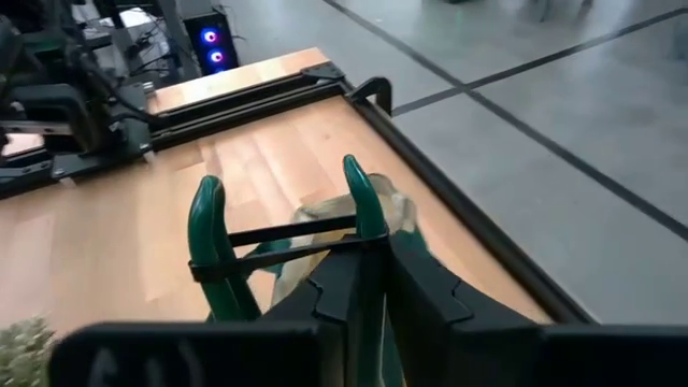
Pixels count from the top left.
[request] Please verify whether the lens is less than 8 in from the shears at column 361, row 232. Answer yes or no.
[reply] Yes
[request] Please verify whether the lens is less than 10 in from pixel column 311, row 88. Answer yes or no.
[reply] No
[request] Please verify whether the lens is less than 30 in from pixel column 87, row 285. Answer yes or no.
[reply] Yes
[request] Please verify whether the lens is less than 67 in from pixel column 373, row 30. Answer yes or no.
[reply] No
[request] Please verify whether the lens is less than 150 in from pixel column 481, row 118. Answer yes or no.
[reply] Yes
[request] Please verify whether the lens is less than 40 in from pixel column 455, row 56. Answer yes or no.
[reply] No
